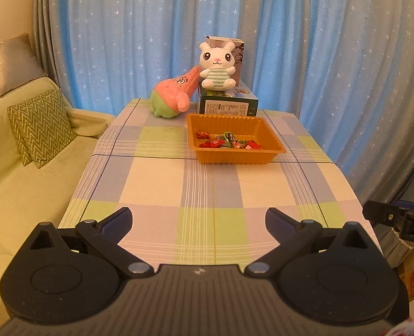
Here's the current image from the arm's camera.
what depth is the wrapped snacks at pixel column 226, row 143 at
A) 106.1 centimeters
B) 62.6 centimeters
B) 62.6 centimeters
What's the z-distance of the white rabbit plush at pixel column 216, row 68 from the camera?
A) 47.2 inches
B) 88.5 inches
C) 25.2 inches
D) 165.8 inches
C) 25.2 inches
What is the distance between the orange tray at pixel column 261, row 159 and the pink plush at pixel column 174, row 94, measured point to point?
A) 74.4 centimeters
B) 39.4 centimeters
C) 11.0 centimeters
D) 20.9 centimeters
B) 39.4 centimeters
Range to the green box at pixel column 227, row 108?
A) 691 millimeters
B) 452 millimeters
A) 691 millimeters
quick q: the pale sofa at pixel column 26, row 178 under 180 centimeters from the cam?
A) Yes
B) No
A) Yes
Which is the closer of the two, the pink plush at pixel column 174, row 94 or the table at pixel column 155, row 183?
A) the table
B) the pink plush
A) the table
